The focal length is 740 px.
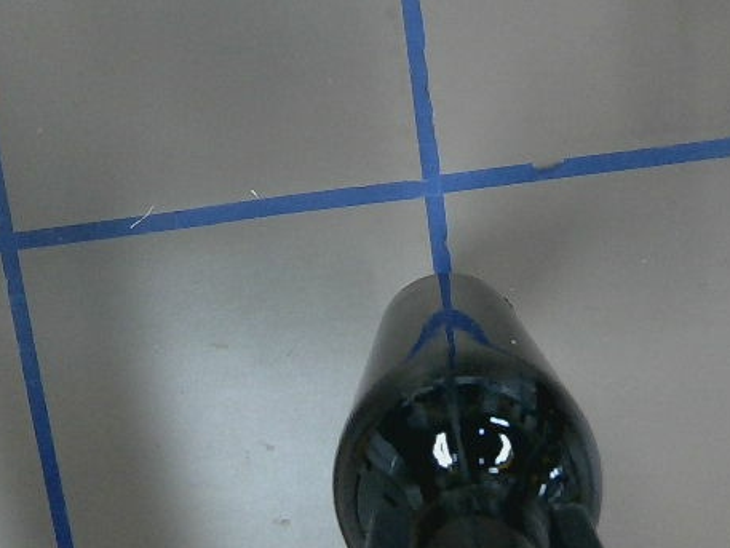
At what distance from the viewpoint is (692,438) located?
394mm

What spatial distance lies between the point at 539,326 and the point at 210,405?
0.628 feet

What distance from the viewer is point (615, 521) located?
1.334 feet

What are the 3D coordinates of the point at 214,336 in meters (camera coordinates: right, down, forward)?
(-0.084, 0.035, 0.424)

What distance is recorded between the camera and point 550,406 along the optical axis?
188mm

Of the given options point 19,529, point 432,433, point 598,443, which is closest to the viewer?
point 432,433

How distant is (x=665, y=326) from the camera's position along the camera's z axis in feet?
1.27

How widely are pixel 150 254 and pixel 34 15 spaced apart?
0.467 feet

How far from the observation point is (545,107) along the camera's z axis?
383 mm

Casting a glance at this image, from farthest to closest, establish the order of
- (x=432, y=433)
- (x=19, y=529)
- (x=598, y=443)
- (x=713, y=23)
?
(x=19, y=529)
(x=598, y=443)
(x=713, y=23)
(x=432, y=433)

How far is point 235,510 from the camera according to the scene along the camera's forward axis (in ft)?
1.43

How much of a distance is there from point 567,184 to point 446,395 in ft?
0.76

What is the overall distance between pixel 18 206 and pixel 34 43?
0.09m

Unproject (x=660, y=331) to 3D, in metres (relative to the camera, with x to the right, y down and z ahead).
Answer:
(0.160, 0.031, 0.389)

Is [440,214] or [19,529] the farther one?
[19,529]

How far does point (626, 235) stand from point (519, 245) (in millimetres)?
57

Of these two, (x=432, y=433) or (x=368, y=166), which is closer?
(x=432, y=433)

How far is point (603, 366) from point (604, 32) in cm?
17.8

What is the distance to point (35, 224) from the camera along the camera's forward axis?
430mm

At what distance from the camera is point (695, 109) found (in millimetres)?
372

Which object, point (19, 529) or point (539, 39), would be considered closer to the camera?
point (539, 39)

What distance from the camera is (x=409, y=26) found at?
0.39 meters

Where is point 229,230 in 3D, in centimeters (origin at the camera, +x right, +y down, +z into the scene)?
(-7.4, -2.4, 41.5)
